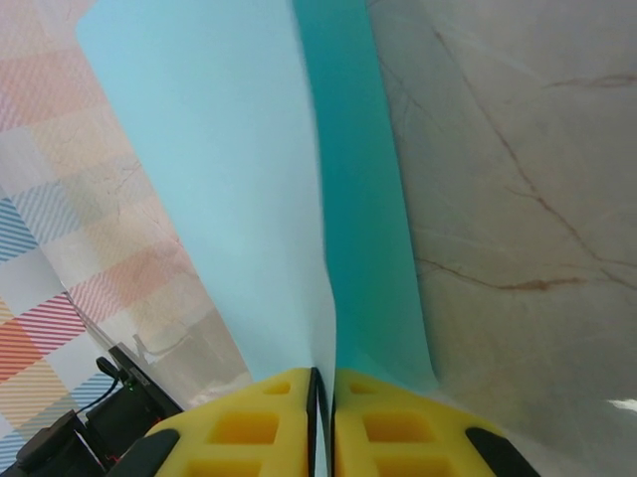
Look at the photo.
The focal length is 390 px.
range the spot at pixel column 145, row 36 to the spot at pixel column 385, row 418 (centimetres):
11
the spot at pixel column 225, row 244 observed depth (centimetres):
13
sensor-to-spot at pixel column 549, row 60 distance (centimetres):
5
